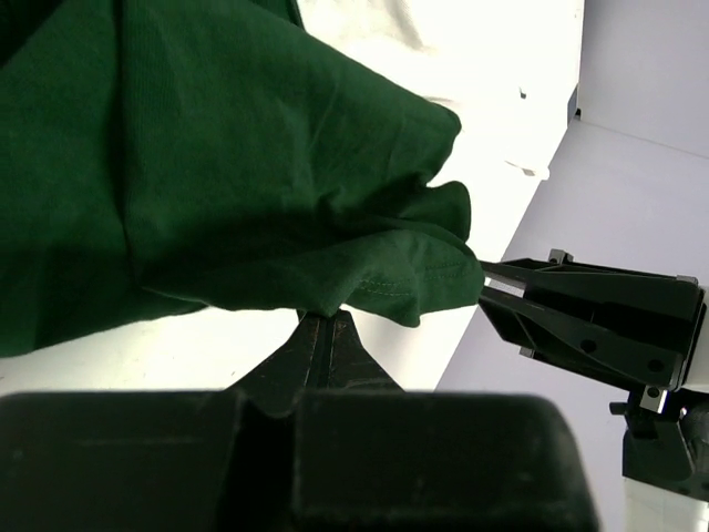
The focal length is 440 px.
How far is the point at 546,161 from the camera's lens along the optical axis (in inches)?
30.22

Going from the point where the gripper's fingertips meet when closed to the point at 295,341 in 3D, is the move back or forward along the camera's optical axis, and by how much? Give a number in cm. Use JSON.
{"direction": "back", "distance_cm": 4.0}

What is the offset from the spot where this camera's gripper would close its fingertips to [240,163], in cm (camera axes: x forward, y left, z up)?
(1.5, 3.5, 5.7)

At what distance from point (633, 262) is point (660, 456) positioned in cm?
58.9

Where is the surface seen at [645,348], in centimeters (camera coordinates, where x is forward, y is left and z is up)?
(23.7, -16.5, -4.3)

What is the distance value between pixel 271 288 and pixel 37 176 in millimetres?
76

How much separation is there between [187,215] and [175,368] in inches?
3.69

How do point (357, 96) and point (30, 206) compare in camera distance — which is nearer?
point (30, 206)

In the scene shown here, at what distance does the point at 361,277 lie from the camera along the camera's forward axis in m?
0.162

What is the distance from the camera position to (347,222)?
0.222 m

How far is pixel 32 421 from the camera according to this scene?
33 millimetres

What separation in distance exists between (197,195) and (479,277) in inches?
6.12

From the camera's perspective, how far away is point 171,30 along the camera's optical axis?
118 mm

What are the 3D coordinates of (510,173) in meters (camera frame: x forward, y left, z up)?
(0.580, -0.220, 0.130)

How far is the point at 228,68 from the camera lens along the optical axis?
0.139 meters

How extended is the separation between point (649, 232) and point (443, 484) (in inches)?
36.80

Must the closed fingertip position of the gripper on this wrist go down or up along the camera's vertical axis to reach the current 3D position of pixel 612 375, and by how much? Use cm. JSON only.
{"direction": "down", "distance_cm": 4.8}

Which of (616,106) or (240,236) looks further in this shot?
(616,106)

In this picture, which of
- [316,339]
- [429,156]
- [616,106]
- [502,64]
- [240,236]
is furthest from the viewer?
[616,106]

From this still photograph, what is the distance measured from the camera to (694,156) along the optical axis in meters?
0.761

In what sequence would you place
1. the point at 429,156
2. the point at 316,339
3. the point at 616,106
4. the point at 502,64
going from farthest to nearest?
the point at 616,106 > the point at 502,64 > the point at 429,156 > the point at 316,339

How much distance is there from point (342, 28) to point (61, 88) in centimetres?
13.4

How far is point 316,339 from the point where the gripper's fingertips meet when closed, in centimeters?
3.8

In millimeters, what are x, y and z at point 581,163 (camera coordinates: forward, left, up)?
(842, -459, 208)

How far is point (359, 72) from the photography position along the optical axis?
0.606 feet

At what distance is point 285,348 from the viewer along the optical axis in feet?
0.345

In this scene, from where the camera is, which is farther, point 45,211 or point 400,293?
point 400,293
